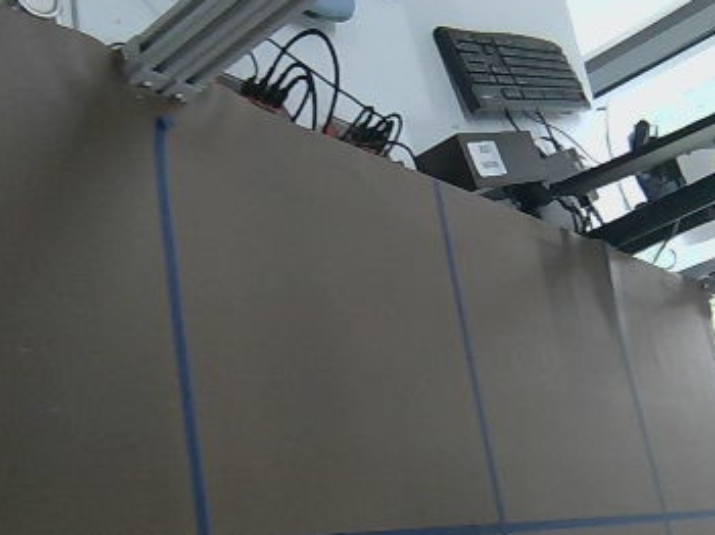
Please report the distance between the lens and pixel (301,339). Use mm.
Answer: 814 millimetres
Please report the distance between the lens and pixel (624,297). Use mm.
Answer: 1392 millimetres
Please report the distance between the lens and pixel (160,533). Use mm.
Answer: 631 millimetres
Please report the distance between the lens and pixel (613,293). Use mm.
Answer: 1365 millimetres
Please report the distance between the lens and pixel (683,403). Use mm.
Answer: 1421 millimetres
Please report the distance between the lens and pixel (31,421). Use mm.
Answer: 590 millimetres
